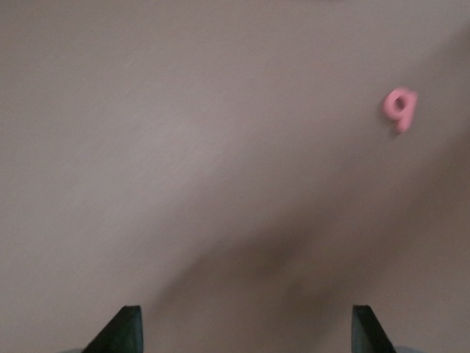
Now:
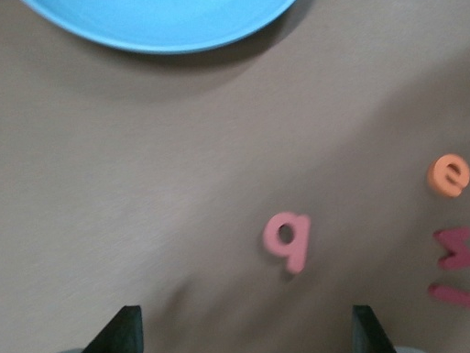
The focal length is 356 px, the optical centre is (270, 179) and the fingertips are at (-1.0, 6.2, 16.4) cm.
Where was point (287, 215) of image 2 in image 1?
[403, 89]
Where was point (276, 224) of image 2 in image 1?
[395, 95]
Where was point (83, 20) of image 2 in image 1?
out of view
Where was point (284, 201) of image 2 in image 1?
[402, 79]
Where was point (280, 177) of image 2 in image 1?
[400, 63]
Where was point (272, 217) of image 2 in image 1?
[393, 89]
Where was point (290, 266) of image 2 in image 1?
[399, 127]
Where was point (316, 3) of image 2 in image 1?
out of view
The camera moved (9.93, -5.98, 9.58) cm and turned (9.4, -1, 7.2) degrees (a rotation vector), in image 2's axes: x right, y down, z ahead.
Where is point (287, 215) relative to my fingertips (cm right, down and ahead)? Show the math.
In image 1: (403, 89)
Lens distortion: small
Without the rotation = (403, 89) rotated by (-9.4, 1, -7.2) degrees = (397, 133)
Disparity in x = 397 - 287 = 110 px
Pixels from centre = 397 - 270 = 127 px
Depth = (focal length · move right - pixels from centre · move ahead) / disparity = (356 · 9.93 - 127 · 9.58) / 110 = (3535.08 - 1216.66) / 110 = 2318.42 / 110 = 21.1 cm
Right of the camera = (x - centre x) · depth / focal length = (287 - 270) · 21.1 / 356 = 1.0 cm
Down from the camera = (y - centre y) · depth / focal length = (215 - 179) · 21.1 / 356 = 2.1 cm
Offset = (right, down, depth) - fingertips = (1.0, 2.1, 21.1) - (-1.0, 6.2, 16.4) = (2.0, -4.1, 4.7) cm
Between the fingers? no
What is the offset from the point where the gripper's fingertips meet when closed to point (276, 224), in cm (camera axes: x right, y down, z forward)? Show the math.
In image 1: (395, 95)
Lens distortion: small
Without the rotation = (395, 95) rotated by (-9.4, 1, -7.2) degrees = (391, 140)
Disparity in x = 391 - 276 = 115 px
Pixels from centre = 391 - 270 = 121 px
Depth = (focal length · move right - pixels from centre · move ahead) / disparity = (356 · 9.93 - 121 · 9.58) / 115 = (3535.08 - 1159.18) / 115 = 2375.9 / 115 = 20.7 cm
Right of the camera = (x - centre x) · depth / focal length = (276 - 270) · 20.7 / 356 = 0.3 cm
Down from the camera = (y - centre y) · depth / focal length = (224 - 179) · 20.7 / 356 = 2.6 cm
Offset = (right, down, depth) - fingertips = (0.3, 2.6, 20.7) - (-1.0, 6.2, 16.4) = (1.3, -3.6, 4.3) cm
Between the fingers? no
